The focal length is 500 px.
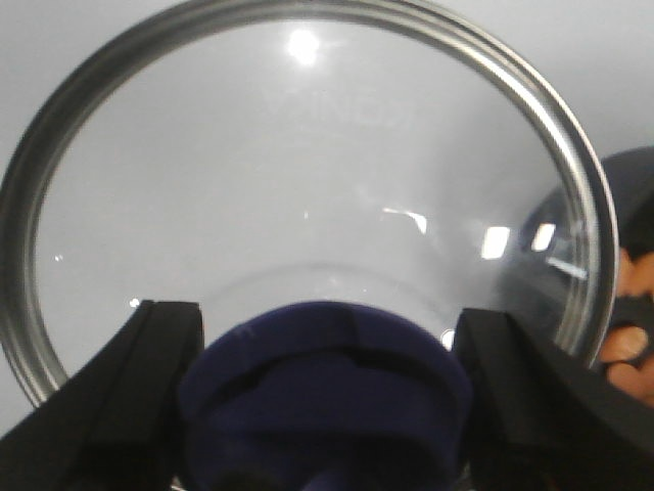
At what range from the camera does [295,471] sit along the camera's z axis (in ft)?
0.28

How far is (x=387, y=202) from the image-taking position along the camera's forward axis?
27.9 cm

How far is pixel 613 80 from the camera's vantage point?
0.29 meters

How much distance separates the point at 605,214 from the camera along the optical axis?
172 millimetres

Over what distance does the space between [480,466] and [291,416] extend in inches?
1.29

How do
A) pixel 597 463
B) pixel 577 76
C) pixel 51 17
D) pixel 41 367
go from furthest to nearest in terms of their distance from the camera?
pixel 577 76 → pixel 51 17 → pixel 41 367 → pixel 597 463

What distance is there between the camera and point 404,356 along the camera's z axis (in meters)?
0.09

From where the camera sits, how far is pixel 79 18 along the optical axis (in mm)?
264

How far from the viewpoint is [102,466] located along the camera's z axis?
0.07m

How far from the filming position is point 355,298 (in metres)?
0.28

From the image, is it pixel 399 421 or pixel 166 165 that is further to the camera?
pixel 166 165

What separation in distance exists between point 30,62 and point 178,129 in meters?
0.08

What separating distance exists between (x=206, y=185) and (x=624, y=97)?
241 millimetres

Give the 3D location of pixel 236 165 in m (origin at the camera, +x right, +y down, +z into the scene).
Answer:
(-0.049, -0.031, 0.271)

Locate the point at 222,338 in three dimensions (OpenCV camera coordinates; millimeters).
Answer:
(-18, 20, 87)

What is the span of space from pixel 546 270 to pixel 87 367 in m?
0.23

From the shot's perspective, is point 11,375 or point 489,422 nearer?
point 489,422

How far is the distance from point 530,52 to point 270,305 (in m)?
0.20

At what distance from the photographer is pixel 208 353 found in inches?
3.38

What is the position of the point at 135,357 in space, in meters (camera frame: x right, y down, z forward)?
(-0.032, 0.023, 0.085)

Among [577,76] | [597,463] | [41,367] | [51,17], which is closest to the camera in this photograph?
[597,463]

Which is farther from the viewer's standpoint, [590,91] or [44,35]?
[590,91]

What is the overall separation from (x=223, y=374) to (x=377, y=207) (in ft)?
0.66
